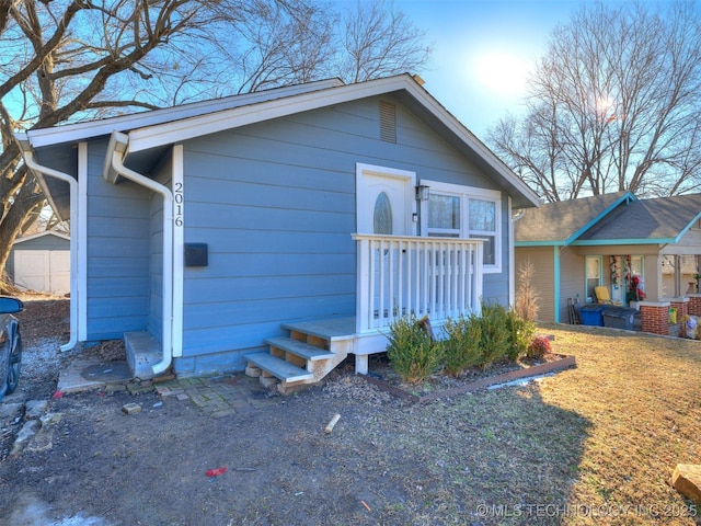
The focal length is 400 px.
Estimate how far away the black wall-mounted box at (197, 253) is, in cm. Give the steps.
Edge pixels: (183, 255), (208, 255)
Actual size ≈ 25.7 cm
Apparent size = 208 - 183 = 25 px
Depth = focal length * actual size / apparent size = 400 * 25.7 / 25 = 411.2 cm
